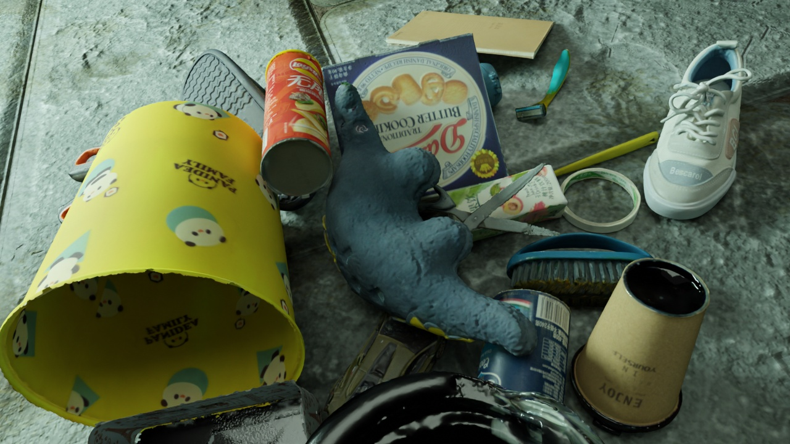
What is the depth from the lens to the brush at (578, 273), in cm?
55.6
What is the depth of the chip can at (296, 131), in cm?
61.7
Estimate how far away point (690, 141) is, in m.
0.58
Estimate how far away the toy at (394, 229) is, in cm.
55.5
